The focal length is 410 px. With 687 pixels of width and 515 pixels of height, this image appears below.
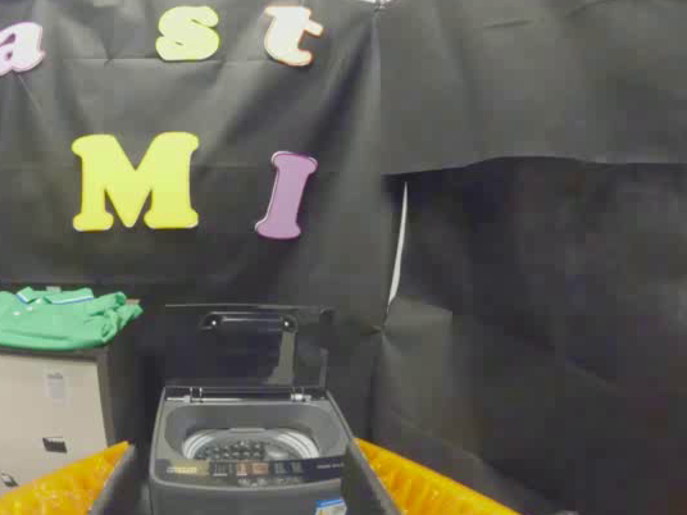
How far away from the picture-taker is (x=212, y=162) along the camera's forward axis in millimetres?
1088

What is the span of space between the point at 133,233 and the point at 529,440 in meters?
1.173

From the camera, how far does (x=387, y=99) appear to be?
1.190m

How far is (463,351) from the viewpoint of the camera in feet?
3.293

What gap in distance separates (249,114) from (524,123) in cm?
75.0

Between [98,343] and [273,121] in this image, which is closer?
[98,343]

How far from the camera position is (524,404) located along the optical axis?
2.654 ft

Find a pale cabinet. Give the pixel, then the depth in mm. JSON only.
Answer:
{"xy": [13, 418], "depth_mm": 429}

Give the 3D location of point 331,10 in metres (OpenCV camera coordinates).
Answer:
(0.021, -0.970, 1.174)

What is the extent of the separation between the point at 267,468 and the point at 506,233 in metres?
0.742

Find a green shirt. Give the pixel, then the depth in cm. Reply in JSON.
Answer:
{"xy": [32, 318], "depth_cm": 53.5}

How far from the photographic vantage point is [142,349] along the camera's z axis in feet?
3.529

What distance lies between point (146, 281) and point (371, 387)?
2.592 ft

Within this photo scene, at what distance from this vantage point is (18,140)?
855 millimetres

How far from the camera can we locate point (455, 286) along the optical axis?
3.452ft

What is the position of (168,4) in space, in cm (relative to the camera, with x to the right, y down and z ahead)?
(-47.2, -93.4, 96.8)

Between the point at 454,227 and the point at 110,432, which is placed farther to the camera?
the point at 454,227

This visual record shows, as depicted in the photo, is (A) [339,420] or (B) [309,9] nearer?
(A) [339,420]

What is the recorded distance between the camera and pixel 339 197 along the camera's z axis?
1.226 metres
